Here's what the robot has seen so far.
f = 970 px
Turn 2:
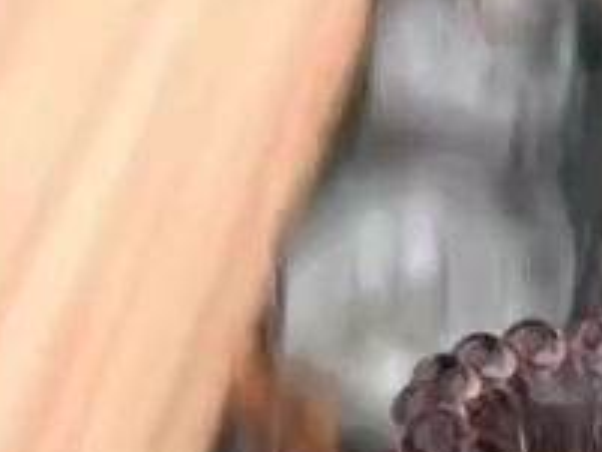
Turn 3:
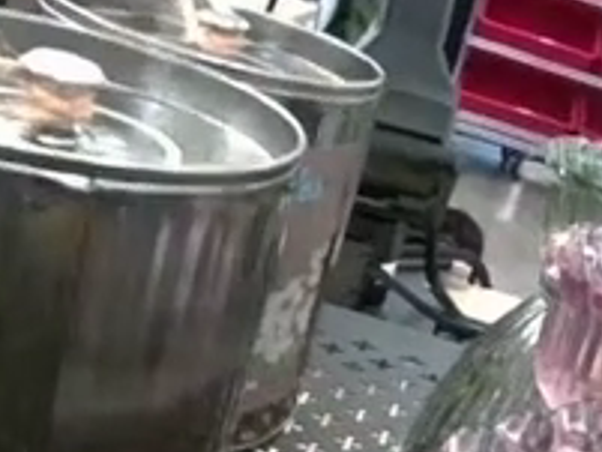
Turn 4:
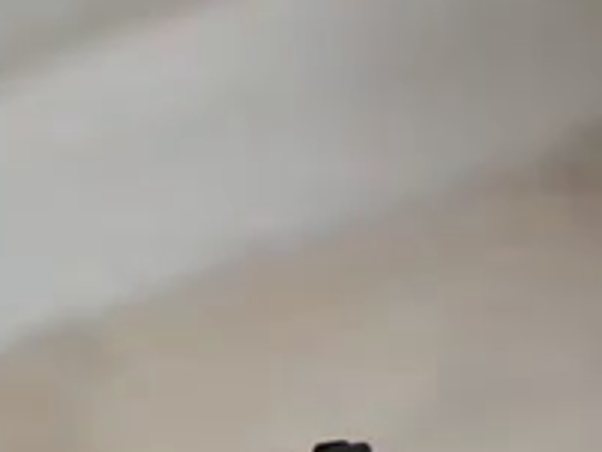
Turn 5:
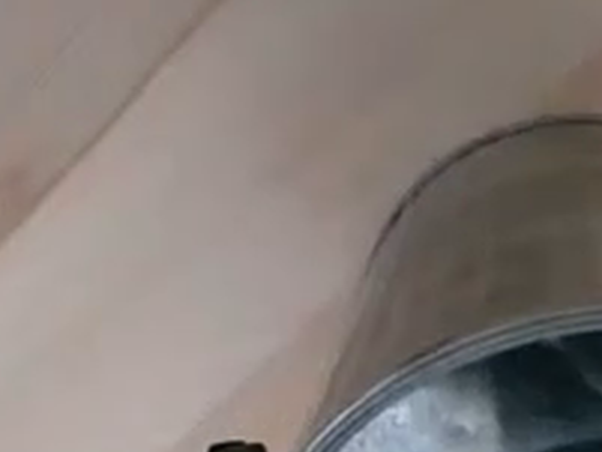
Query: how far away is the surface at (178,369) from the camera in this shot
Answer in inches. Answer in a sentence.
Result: The depth is 7.4 in.
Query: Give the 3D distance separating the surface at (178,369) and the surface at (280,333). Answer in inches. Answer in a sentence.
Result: I get 0.8 in.
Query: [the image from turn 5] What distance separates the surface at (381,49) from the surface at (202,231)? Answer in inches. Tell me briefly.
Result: Roughly 1.8 in in a straight line.
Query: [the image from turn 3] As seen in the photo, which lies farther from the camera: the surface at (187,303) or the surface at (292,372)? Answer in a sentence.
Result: It would be the surface at (292,372).
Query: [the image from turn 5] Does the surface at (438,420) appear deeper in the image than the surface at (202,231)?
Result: No
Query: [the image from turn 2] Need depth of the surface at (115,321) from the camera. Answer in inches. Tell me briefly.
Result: Approximately 19.9 in.
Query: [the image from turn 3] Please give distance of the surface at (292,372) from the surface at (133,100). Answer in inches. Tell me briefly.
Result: Somewhere around 3.4 in.
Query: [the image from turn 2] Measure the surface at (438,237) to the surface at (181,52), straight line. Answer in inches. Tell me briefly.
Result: 13.5 in or so.
